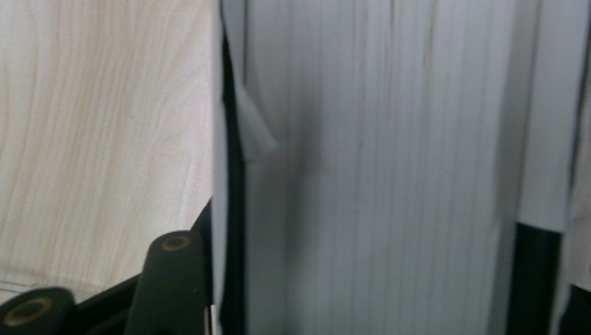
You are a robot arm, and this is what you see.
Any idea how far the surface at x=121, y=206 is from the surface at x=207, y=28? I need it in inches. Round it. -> They're about 6 inches apart.
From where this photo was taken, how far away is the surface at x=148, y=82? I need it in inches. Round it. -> Around 9 inches.
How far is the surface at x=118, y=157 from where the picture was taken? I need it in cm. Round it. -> The surface at x=118, y=157 sits about 24 centimeters away.
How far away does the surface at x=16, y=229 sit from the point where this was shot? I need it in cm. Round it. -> Looks like 23 centimeters.
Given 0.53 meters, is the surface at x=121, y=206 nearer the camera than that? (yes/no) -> Yes.
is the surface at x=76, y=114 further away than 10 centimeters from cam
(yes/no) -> Yes.
